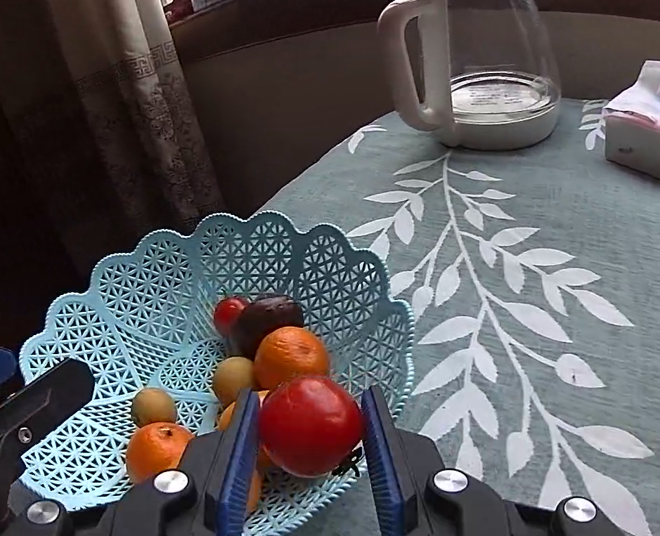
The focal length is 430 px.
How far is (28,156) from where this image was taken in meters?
1.179

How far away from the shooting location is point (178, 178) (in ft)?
3.079

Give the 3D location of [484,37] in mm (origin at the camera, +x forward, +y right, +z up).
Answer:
(356, 150, 222)

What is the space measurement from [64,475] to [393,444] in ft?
0.561

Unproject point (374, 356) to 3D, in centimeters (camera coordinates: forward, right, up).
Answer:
(21.0, 2.2, -4.3)

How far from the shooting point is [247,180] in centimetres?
105.1

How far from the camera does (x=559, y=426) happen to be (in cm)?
17.4

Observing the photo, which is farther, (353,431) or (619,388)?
(619,388)

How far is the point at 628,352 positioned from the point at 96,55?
112.7 cm

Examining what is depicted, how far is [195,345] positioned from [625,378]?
256 mm

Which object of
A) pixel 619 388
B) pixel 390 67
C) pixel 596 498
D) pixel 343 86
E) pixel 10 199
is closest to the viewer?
pixel 596 498

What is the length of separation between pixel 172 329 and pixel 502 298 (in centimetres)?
21.0

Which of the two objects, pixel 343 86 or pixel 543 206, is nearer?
pixel 543 206

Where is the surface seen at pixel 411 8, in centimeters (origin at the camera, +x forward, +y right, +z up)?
(32.1, 7.2, 22.3)

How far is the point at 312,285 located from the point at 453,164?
20.7cm

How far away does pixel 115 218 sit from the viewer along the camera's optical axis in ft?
4.113

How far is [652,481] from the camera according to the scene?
137 millimetres

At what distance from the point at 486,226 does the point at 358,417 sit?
0.225 m

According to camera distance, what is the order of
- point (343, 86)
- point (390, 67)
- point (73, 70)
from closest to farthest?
1. point (390, 67)
2. point (343, 86)
3. point (73, 70)

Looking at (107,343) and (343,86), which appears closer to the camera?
(107,343)

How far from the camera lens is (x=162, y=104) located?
0.852 m

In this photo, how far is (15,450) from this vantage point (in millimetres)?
97

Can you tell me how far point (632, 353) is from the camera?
18.9 centimetres
